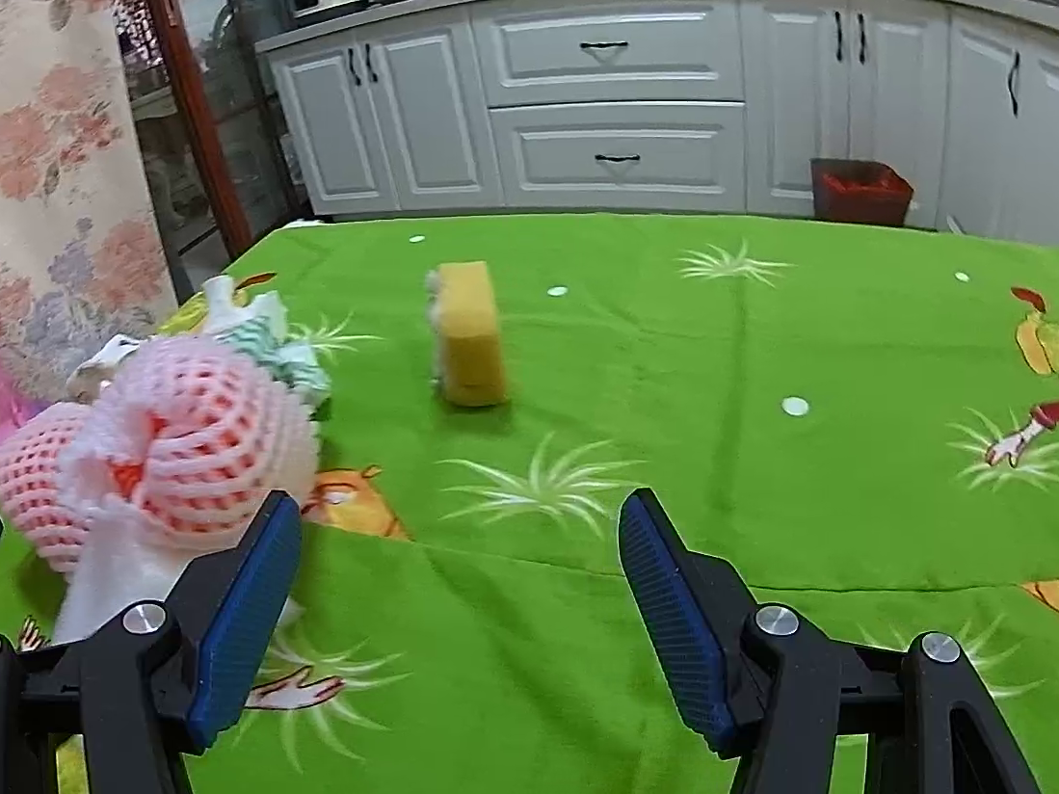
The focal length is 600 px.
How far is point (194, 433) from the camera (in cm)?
16.6
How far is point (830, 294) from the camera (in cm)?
29.2
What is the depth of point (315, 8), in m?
1.746
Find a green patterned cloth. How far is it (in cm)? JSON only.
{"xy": [833, 408], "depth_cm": 22.6}
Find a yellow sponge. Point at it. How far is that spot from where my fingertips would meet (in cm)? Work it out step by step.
Where the fingertips would meet: pixel (464, 519), depth ≈ 12.9 cm
Yellow sponge: pixel (463, 316), depth ≈ 25.5 cm
Forward = object depth − fingertip depth = 25.5 − 12.9 = 12.6 cm
Right of the fingertips ≈ 0.1 cm
Down from the fingertips ≈ -5.3 cm
Distance = √(forward² + right² + down²) = √(12.6² + 0.1² + (-5.3)²) = 13.7 cm
